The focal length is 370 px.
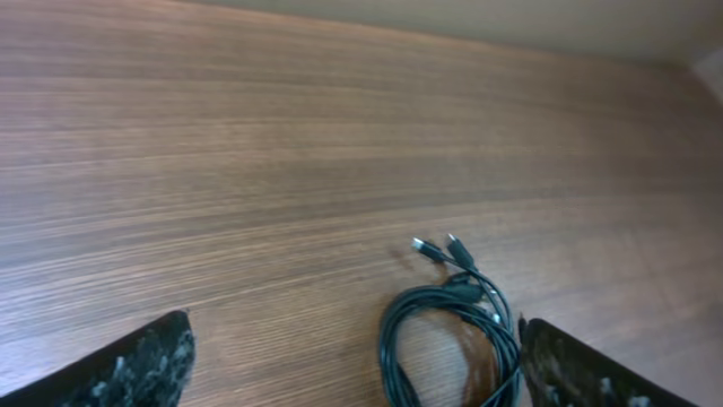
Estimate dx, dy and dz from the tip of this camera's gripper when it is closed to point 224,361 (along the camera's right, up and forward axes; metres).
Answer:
(-0.082, -0.061, 0.125)

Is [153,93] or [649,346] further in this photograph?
[649,346]

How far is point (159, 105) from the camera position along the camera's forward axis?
11.07 inches

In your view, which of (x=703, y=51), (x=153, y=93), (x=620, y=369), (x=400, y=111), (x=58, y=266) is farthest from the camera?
(x=703, y=51)

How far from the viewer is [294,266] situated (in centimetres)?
26.1

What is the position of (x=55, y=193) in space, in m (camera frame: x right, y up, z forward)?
(-0.193, 0.007, 0.229)

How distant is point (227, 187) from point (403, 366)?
181 millimetres

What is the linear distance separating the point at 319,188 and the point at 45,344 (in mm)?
191

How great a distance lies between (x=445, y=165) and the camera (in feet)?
1.178

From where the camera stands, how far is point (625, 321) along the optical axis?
35.0 cm

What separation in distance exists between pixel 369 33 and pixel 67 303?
36.9cm

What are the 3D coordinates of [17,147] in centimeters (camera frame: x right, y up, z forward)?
(-22.1, 3.7, 23.3)

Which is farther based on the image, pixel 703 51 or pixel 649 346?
pixel 703 51

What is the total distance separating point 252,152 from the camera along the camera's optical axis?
29.2 cm

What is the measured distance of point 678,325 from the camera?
374 millimetres

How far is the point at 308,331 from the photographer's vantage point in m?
0.245

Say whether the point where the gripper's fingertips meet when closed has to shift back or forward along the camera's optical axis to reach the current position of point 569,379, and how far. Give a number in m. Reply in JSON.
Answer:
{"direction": "back", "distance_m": 0.021}

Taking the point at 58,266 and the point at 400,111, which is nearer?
the point at 58,266

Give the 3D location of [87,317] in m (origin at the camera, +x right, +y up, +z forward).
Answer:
(-0.156, -0.064, 0.206)

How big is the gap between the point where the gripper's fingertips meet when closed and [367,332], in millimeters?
173

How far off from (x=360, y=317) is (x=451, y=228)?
4.68 inches

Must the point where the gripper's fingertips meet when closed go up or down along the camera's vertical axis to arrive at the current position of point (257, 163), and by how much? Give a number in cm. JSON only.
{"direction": "up", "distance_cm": 6.6}

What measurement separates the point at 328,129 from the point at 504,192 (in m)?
0.188

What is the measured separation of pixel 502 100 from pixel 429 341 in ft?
1.022

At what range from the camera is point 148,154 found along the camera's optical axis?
10.26 inches

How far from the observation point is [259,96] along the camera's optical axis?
31.8 cm

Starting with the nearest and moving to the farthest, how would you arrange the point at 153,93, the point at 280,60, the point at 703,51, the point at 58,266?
1. the point at 58,266
2. the point at 153,93
3. the point at 280,60
4. the point at 703,51
